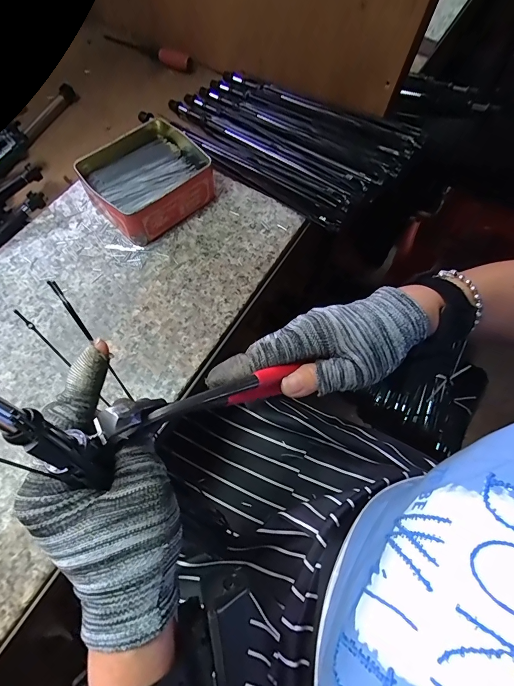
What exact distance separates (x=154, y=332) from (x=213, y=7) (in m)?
0.460

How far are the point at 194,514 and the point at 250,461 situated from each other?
9.3 centimetres

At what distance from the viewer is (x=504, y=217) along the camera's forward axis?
0.871 meters

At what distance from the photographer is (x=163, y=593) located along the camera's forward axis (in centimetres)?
17.5

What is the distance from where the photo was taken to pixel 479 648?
17.5 cm

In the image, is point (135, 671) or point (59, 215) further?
point (59, 215)

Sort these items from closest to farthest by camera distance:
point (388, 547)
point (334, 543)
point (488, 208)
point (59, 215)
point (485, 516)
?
1. point (485, 516)
2. point (388, 547)
3. point (334, 543)
4. point (59, 215)
5. point (488, 208)

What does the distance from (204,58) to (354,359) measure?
0.559 metres

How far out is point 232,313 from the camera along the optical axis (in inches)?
14.51

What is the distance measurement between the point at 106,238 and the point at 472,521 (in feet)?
1.357

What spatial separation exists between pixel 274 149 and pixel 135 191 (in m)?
0.189

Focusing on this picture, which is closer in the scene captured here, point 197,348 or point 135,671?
point 135,671

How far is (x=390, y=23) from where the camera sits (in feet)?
1.302

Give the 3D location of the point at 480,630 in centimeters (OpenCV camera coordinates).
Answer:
(11.2, 14.5, 18.0)

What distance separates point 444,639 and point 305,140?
0.493 m

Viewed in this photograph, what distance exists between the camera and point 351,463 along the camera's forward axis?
0.445 metres

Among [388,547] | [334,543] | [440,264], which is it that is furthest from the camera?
[440,264]

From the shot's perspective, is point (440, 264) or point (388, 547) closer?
point (388, 547)

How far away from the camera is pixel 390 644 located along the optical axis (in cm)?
19.2

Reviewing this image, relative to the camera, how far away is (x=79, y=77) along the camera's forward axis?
1.748 ft

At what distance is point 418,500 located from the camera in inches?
10.07

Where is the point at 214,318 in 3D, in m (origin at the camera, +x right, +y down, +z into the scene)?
(-0.044, -0.025, 0.365)

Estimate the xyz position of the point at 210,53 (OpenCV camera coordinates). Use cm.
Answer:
(-7.0, -43.4, 53.5)
